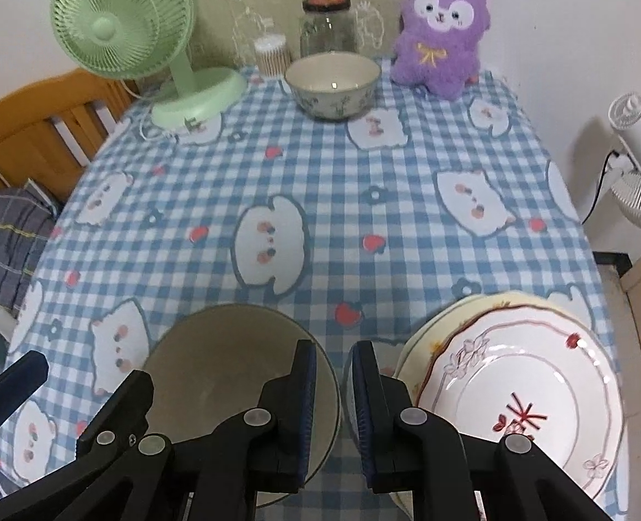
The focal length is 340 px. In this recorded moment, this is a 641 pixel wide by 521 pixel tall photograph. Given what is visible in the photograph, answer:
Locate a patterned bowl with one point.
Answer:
(333, 85)

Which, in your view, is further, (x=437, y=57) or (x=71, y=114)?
(x=71, y=114)

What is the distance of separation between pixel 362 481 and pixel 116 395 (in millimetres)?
193

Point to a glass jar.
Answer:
(328, 25)

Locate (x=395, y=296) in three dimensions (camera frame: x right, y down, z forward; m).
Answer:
(0.067, 0.032, 0.297)

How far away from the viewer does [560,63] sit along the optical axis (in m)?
0.458

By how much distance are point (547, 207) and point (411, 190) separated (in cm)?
17.2

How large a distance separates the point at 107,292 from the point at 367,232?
0.956ft

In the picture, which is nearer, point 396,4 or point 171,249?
point 171,249

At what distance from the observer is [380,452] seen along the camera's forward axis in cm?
6.9

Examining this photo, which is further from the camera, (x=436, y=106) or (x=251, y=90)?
(x=251, y=90)

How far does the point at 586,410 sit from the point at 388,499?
0.172 meters

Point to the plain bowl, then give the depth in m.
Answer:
(225, 355), 0.215 m

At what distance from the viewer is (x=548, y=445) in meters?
0.188

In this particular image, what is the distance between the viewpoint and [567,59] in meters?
0.445

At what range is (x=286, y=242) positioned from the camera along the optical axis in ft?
1.106

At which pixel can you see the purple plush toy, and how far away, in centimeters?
(440, 30), 38.4 centimeters

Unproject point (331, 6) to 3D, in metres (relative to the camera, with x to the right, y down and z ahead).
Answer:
(0.012, -0.360, 0.383)

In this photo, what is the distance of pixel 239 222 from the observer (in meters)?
0.356

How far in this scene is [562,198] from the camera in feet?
1.111

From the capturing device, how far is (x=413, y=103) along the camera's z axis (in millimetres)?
444
